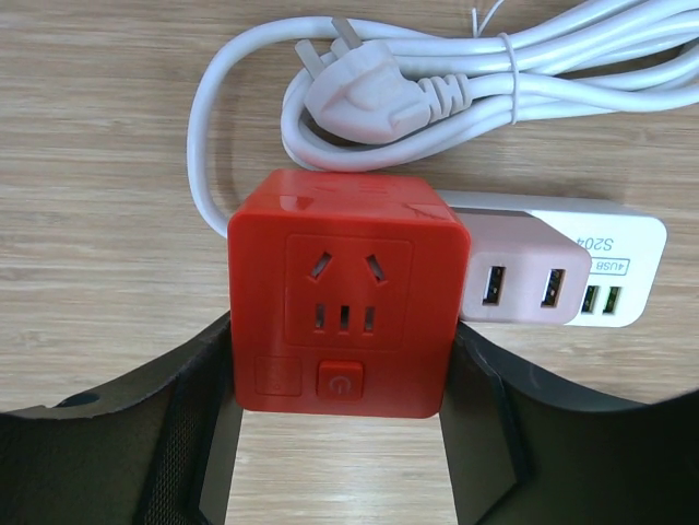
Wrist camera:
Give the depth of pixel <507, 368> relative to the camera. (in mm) 91 millimetres
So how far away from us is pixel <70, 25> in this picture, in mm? 164 millimetres
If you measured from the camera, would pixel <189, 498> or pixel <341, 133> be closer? Pixel <189, 498>
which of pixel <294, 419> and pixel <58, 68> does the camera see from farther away Pixel <294, 419>
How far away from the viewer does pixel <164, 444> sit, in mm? 76 millimetres
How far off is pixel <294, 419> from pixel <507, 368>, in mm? 164 millimetres
